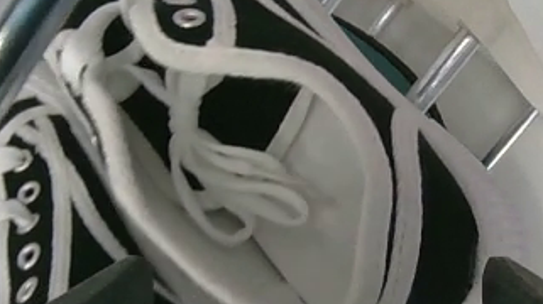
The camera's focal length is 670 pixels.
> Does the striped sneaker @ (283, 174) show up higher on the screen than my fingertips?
yes
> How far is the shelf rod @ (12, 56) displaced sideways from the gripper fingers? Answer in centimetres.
5.0 left
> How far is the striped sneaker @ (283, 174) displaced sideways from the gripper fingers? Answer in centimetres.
1.0 left
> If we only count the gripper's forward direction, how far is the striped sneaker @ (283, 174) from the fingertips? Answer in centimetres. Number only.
4.2
